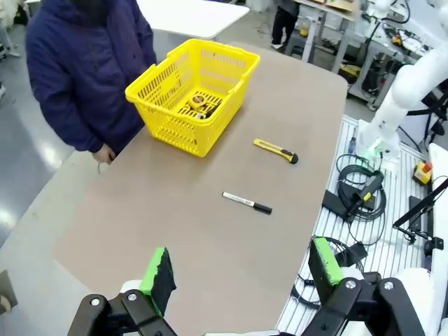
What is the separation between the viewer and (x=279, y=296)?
527 millimetres

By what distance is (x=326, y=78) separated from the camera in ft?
3.326

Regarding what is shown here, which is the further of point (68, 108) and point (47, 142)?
point (47, 142)

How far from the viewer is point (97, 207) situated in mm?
630

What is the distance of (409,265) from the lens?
0.696 meters

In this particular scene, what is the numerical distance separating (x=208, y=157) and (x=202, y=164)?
30 millimetres

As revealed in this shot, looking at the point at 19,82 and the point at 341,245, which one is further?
the point at 19,82

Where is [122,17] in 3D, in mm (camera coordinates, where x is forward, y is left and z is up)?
(701, 341, 517)

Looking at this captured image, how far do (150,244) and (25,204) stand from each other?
5.494 ft

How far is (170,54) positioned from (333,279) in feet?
2.511

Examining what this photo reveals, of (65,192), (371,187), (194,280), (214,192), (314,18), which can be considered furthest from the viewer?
(314,18)

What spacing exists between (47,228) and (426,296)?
1955mm

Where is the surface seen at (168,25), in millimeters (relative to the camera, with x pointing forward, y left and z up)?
(1294, 321, 850)

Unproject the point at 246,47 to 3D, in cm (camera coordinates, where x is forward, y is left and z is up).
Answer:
(111.8, -11.3, 58.6)

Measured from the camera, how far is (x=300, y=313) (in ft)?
2.023

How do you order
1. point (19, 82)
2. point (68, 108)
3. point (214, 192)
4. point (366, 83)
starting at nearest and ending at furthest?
point (214, 192)
point (68, 108)
point (366, 83)
point (19, 82)

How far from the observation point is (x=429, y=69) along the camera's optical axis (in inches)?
22.78

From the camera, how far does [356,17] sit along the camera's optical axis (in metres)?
1.650

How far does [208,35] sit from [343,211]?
107.3 cm

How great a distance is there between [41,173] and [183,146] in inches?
67.07

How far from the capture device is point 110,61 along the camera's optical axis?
2.390ft

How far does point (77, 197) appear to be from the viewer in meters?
1.594

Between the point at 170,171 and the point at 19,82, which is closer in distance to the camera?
the point at 170,171
